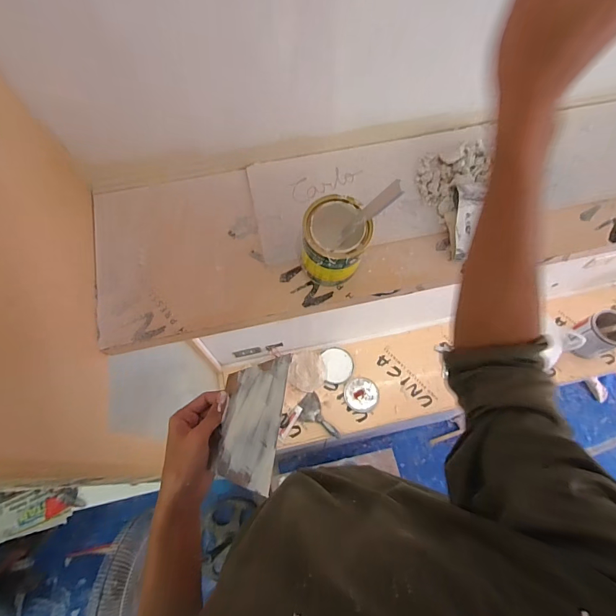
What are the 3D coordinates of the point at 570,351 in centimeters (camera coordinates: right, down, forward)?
(120.1, 20.0, 164.9)

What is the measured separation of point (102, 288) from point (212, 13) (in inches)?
18.22

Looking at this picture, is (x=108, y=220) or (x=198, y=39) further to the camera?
(x=108, y=220)

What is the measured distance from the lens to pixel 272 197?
0.71 metres

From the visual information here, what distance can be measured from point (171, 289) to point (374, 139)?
19.42 inches

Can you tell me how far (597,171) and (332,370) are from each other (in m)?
1.22

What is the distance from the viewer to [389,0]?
1.702ft

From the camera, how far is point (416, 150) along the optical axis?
0.75 m

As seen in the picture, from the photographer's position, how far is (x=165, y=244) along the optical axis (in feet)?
2.21

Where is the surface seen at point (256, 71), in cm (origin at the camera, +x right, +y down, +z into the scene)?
(-8.4, -38.2, 58.2)

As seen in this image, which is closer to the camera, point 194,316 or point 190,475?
point 190,475

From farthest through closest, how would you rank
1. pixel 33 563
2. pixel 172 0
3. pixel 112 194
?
1. pixel 33 563
2. pixel 112 194
3. pixel 172 0

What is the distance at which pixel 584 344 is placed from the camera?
5.243 feet

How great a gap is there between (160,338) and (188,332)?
4.8 cm

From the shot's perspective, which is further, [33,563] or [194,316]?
[33,563]

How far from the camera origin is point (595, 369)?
66.96 inches

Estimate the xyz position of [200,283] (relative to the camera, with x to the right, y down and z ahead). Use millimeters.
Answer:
(-195, -44, 654)

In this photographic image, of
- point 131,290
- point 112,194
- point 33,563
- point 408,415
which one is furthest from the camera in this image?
point 33,563

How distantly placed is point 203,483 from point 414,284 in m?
0.47

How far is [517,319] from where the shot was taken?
1.088ft

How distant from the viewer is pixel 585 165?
0.69 m

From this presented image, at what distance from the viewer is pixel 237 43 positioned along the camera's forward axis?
0.55 m

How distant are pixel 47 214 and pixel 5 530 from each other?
165.3cm
